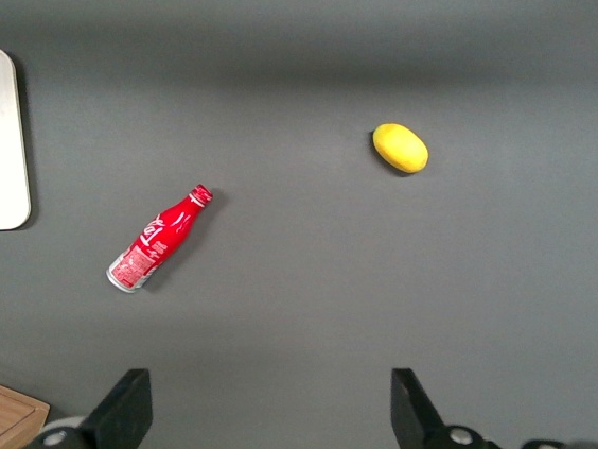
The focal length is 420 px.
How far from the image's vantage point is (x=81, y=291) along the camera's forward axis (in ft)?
1.94

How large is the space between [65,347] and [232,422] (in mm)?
267

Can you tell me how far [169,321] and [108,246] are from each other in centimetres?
13.5

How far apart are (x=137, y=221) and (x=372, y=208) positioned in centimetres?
32.8

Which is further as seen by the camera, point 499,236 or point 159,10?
point 499,236

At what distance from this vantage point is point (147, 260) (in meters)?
0.55

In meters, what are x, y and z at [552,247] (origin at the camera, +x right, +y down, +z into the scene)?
(0.359, 0.033, 0.603)

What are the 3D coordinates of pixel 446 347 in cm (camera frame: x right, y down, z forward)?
(21.7, 18.0, 61.7)

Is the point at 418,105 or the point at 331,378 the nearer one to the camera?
the point at 418,105

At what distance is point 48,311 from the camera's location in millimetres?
595

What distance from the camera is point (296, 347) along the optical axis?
2.005 ft

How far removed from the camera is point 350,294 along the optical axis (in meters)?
0.60

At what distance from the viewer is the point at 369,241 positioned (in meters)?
0.59

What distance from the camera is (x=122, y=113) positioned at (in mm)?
570

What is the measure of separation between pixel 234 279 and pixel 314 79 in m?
0.30

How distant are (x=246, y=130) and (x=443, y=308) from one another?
1.238 ft

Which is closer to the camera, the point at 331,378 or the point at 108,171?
the point at 108,171

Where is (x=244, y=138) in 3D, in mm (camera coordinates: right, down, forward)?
(-75, -118, 577)

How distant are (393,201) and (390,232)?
0.04 metres

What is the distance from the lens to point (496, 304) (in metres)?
0.61

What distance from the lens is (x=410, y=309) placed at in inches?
23.93
